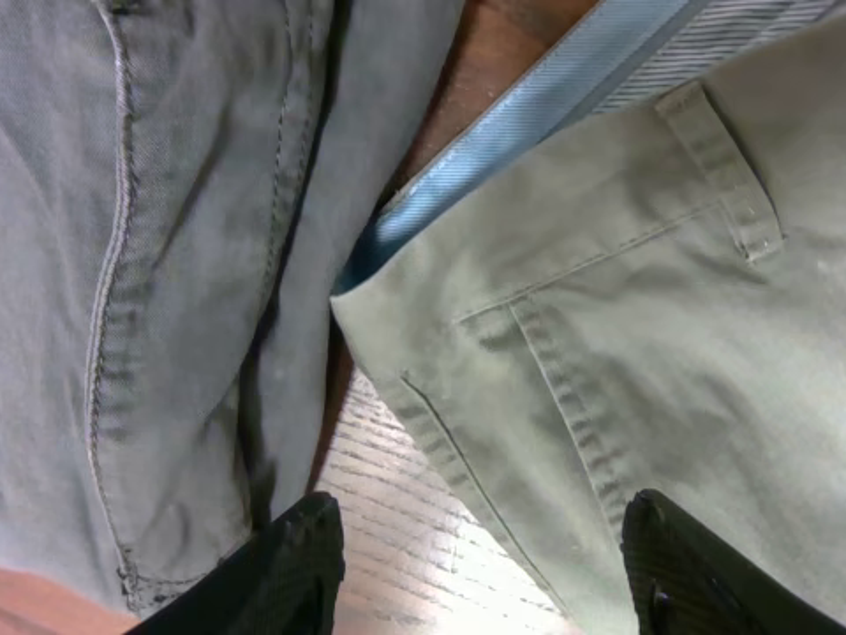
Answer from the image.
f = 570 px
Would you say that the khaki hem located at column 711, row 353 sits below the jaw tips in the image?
No.
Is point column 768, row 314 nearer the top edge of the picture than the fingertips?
Yes.
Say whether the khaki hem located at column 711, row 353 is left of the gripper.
no
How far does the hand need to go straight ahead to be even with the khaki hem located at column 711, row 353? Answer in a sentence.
The along-axis distance from the fingertips to the khaki hem located at column 711, row 353 works out to 8 cm.
